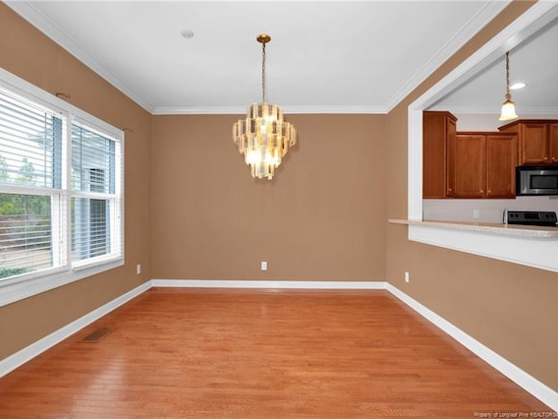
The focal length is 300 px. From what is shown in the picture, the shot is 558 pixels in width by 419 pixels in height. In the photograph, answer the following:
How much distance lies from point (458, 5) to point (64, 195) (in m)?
3.77

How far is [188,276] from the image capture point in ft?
15.7

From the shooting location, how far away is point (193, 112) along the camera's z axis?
4.77 meters

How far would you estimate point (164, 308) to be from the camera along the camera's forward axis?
3787 millimetres

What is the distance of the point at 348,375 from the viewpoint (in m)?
2.32

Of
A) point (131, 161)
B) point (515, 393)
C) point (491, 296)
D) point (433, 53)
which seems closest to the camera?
point (515, 393)

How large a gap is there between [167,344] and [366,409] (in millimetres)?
1784

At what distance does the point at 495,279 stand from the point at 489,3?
7.07 ft

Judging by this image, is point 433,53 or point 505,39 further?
point 433,53

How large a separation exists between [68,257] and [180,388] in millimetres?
1733

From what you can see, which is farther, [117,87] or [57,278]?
[117,87]

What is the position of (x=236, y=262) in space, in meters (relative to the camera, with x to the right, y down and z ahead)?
(-0.69, 0.83, 4.79)

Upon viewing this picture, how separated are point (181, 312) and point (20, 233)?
190 centimetres

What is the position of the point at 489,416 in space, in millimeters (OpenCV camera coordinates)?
(1285, 1265, 1922)

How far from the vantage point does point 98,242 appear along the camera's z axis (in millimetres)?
3490

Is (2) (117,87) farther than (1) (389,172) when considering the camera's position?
No

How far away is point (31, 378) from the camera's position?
2153 mm

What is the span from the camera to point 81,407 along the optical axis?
6.11 feet

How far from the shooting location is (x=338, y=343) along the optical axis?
2865mm

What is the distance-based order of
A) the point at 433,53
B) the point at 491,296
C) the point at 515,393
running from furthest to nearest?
the point at 433,53
the point at 491,296
the point at 515,393

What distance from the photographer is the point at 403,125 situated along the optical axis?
4212mm

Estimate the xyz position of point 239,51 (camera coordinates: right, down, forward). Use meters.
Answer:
(-0.41, -1.60, 3.07)

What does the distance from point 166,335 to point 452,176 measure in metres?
4.16
